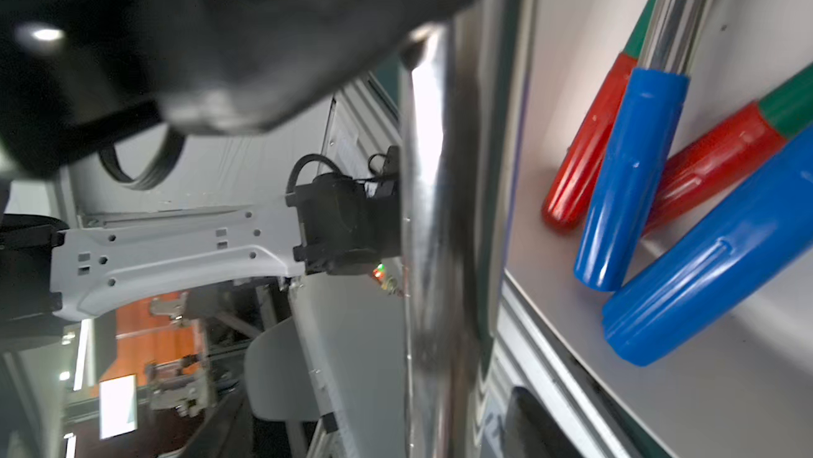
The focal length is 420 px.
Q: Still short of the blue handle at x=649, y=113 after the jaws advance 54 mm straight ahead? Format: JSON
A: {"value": true}
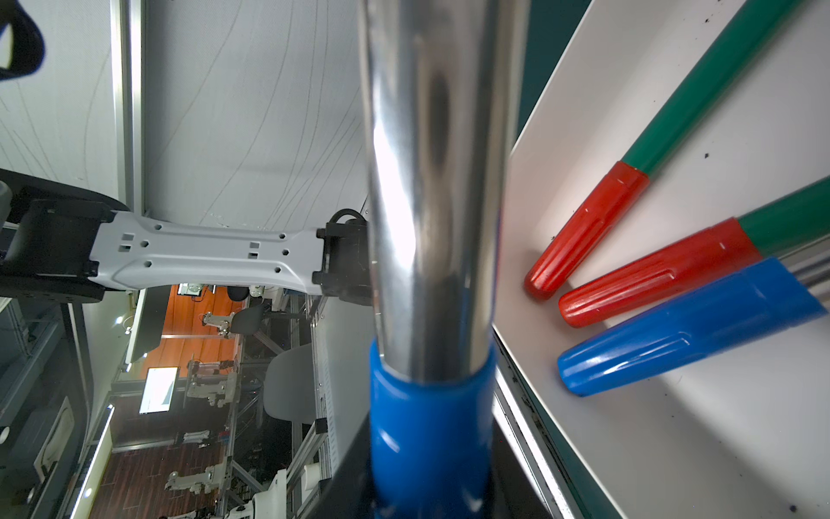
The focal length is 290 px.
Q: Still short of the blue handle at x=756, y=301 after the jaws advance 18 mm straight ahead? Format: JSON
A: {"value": true}
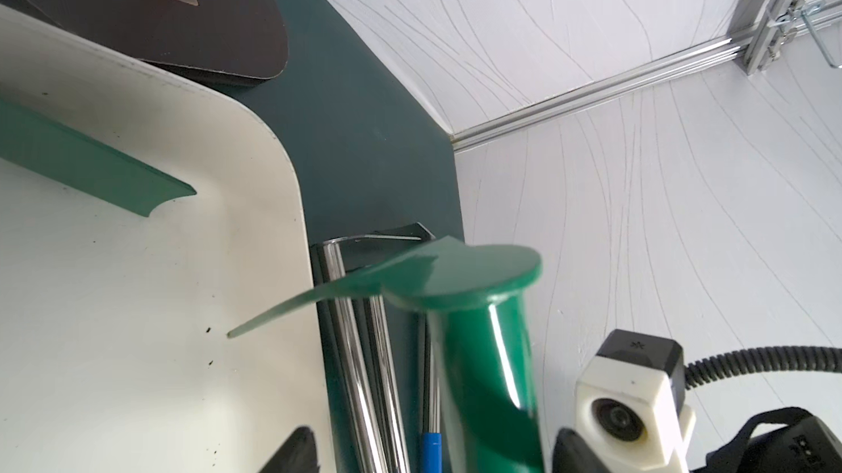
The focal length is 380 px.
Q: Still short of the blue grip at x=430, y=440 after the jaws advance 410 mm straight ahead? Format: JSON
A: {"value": false}
